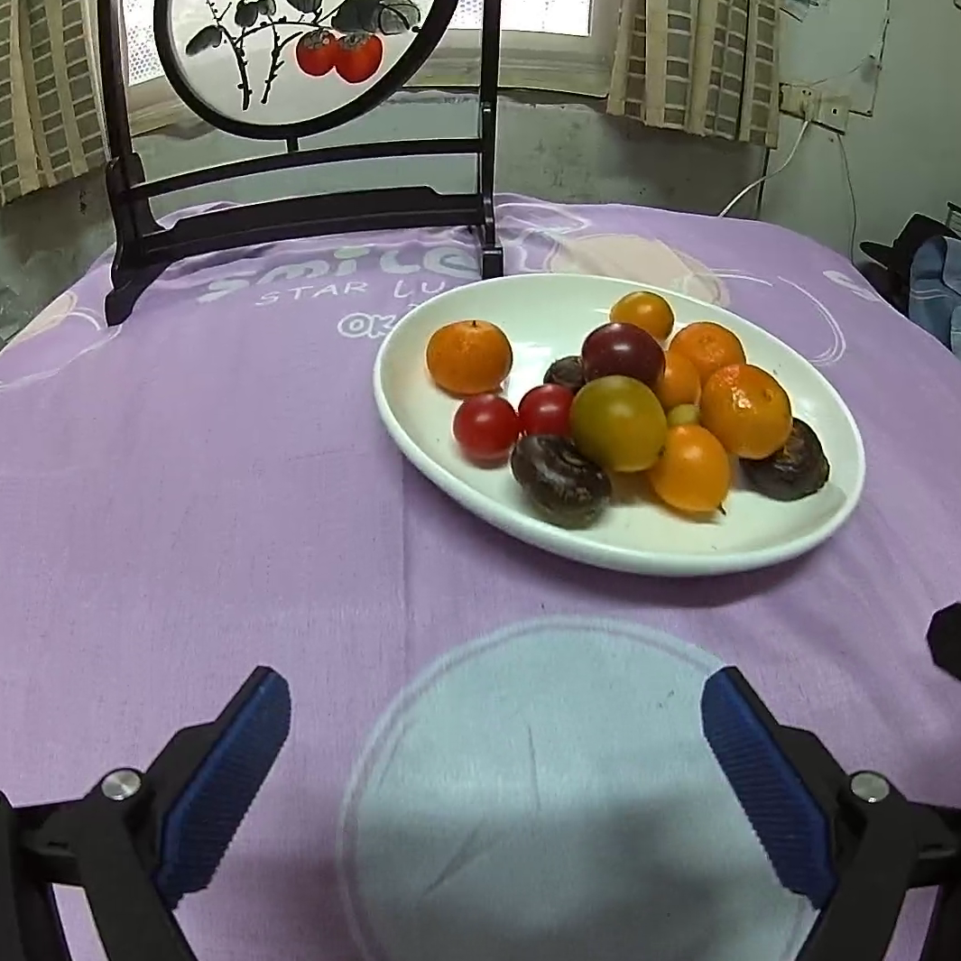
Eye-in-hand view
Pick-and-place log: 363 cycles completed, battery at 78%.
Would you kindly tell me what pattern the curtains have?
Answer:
The curtains have a checked pattern of darker squares and pale bands.
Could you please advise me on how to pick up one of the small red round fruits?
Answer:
Grip it gently with light pressure, as it could be squashed or roll away.
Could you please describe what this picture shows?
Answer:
A gripper faces a table with a purple cloth, where a white plate of colourful fruits and dark brown, rounded items sits near a black stand holding a round painting, with curtains and a window behind.
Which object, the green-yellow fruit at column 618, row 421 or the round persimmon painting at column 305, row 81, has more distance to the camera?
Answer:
the round persimmon painting
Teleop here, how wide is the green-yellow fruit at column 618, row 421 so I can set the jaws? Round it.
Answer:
4 cm
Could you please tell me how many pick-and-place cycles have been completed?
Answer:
The log says 363 cycles have been completed.
